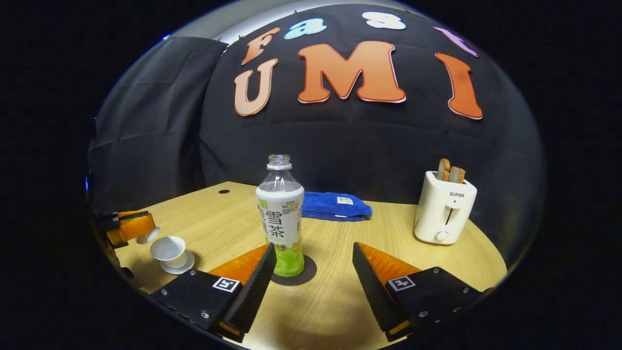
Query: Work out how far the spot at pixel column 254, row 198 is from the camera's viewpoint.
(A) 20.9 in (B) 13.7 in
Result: (A)
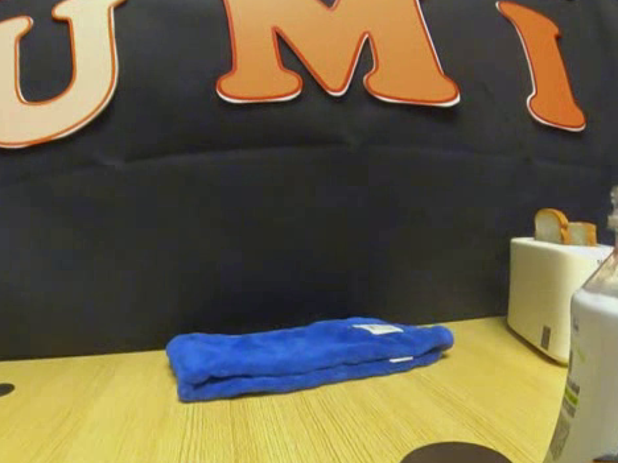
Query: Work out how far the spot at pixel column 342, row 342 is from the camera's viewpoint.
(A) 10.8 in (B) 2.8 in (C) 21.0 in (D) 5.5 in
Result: (C)
